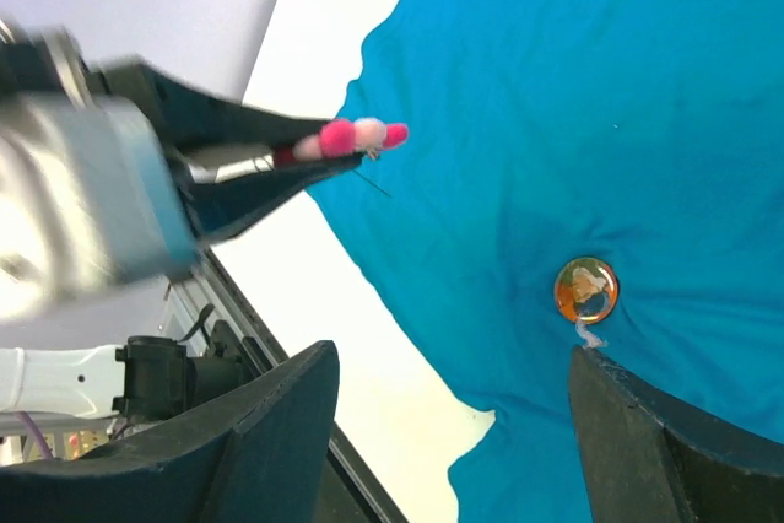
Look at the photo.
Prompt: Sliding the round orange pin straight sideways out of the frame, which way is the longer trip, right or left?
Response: left

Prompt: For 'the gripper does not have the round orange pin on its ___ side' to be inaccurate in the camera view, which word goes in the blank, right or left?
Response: right

